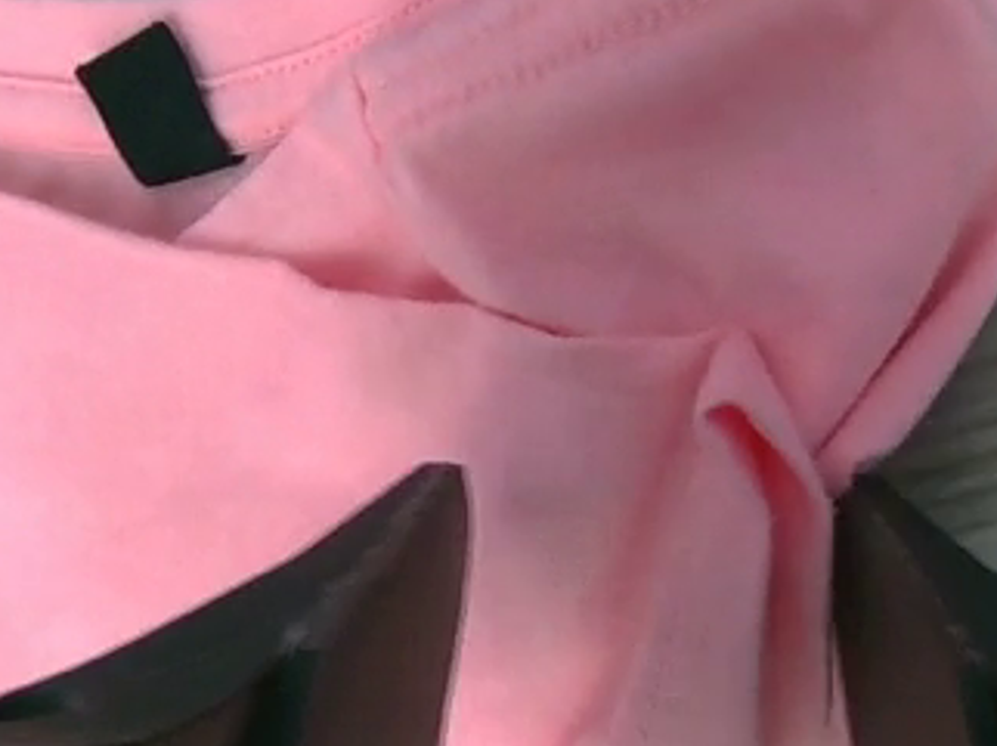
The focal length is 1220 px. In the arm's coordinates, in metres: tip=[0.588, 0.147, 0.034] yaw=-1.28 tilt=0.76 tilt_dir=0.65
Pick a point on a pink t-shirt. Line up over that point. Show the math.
Pink t-shirt: pixel (642, 131)
Going straight down, the gripper lands at: (656, 482)
Error right in the image ≈ 0.000 m
Error up in the image ≈ 0.044 m
Image right, in the arm's axes = (cos(yaw), sin(yaw)) = (cos(-1.28), sin(-1.28)) = (0.287, -0.958)
Image up, in the arm's axes = (-sin(yaw), cos(yaw)) = (0.958, 0.287)
Move = error right × image right + error up × image up = 0.000 × (0.287, -0.958) + 0.044 × (0.958, 0.287) = (0.042, 0.013) m
Target = tip + move = (0.588, 0.147) + (0.042, 0.013) = (0.630, 0.160) m
Length of the move = √(0.042² + 0.013²) = 0.044 m
Lined up to begin with (within 0.02 m)? 0.044 ≥ 0.02, so no
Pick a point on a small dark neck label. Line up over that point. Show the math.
Small dark neck label: pixel (147, 94)
Going straight down, the gripper lands at: (656, 482)
Error right in the image ≈ -0.072 m
Error up in the image ≈ 0.049 m
Image right, in the arm's axes = (cos(yaw), sin(yaw)) = (cos(-1.28), sin(-1.28)) = (0.287, -0.958)
Image up, in the arm's axes = (-sin(yaw), cos(yaw)) = (0.958, 0.287)
Move = error right × image right + error up × image up = -0.072 × (0.287, -0.958) + 0.049 × (0.958, 0.287) = (0.026, 0.083) m
Target = tip + move = (0.588, 0.147) + (0.026, 0.083) = (0.614, 0.230) m
Length of the move = √(0.026² + 0.083²) = 0.087 m
Lined up to begin with (within 0.02 m)? 0.087 ≥ 0.02, so no
